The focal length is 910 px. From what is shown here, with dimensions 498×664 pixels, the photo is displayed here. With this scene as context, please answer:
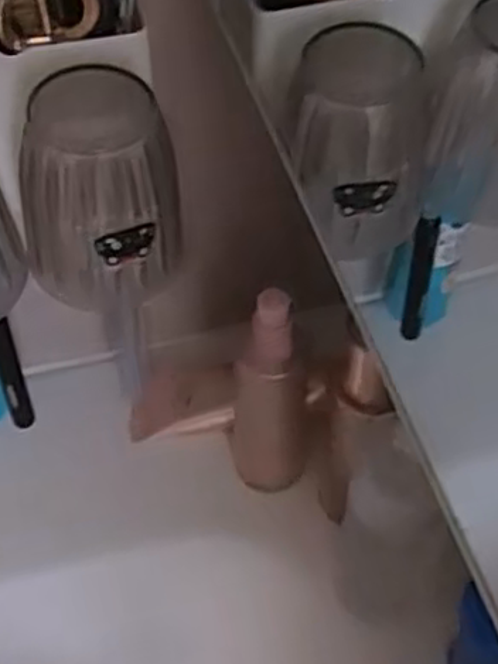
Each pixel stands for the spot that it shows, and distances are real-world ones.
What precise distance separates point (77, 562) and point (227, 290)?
0.203 metres

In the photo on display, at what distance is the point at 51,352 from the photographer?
63.4cm

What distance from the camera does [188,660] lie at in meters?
0.584

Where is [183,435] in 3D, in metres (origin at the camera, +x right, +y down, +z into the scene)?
(-0.043, 0.068, 0.606)

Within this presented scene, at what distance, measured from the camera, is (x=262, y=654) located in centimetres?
58.4

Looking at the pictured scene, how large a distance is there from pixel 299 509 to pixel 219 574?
0.064 metres

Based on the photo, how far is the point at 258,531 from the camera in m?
0.578

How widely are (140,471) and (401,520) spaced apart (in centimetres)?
21.2

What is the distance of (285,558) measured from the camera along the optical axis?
0.577 m

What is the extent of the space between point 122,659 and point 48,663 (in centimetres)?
4.5

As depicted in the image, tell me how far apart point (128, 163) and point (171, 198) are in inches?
1.69

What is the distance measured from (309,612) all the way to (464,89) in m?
0.336

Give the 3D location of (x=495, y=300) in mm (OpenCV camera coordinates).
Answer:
(187, -24, 690)

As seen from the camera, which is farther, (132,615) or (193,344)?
(193,344)

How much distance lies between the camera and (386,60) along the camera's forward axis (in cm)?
38.0

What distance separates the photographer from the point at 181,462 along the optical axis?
1.970ft

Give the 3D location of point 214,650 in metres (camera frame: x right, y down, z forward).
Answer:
(-0.022, 0.200, 0.585)

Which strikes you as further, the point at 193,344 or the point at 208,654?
the point at 193,344

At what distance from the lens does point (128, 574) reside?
0.575m

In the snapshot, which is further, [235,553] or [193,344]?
[193,344]

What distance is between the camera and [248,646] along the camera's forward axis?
0.584 m
